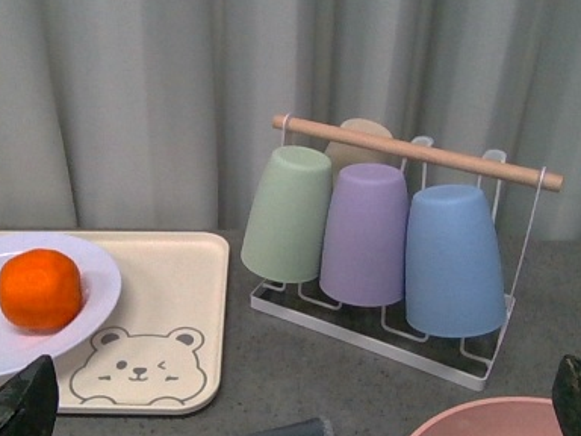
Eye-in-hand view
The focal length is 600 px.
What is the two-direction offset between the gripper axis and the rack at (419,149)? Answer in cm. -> 13.9 centimetres right, 12.2 centimetres down.
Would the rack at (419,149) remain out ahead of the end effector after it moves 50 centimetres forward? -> Nope.
